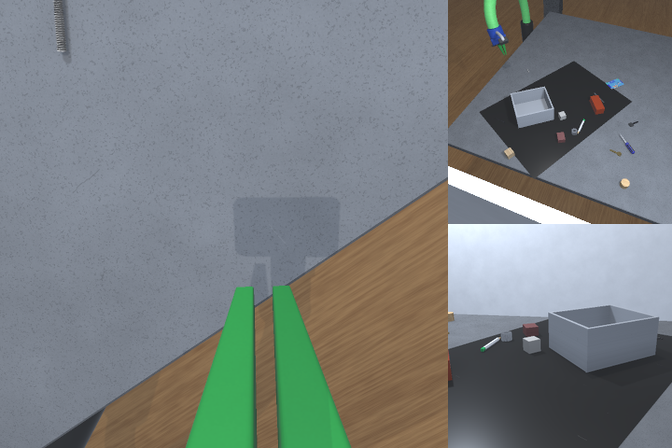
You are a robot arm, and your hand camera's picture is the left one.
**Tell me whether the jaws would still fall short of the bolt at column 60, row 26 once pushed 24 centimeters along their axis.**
nope

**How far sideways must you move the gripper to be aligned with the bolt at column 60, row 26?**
Close to 79 millimeters left.

